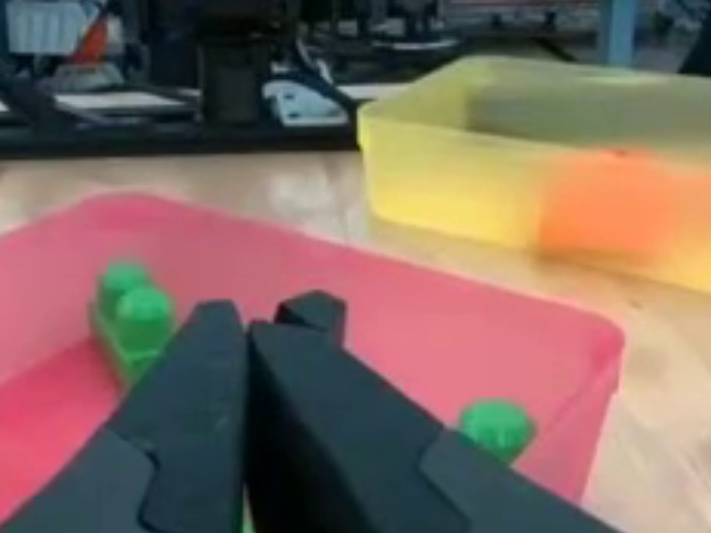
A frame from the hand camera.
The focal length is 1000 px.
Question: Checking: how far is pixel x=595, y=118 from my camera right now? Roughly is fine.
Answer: Around 74 cm

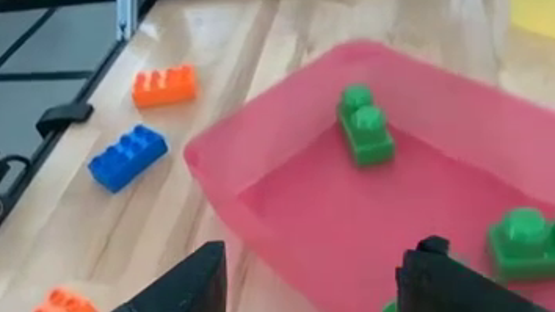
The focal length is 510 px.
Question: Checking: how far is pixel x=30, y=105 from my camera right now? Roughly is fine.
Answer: Around 230 cm

